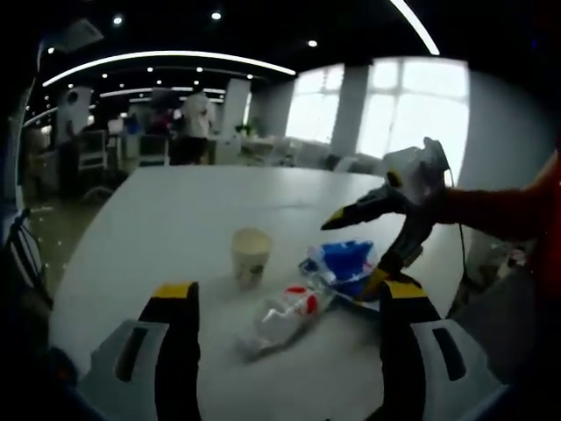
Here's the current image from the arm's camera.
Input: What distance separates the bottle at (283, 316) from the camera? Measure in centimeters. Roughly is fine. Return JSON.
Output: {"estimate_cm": 19}
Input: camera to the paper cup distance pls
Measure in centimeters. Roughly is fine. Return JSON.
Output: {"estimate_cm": 29}
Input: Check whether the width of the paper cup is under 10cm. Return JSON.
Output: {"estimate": true}
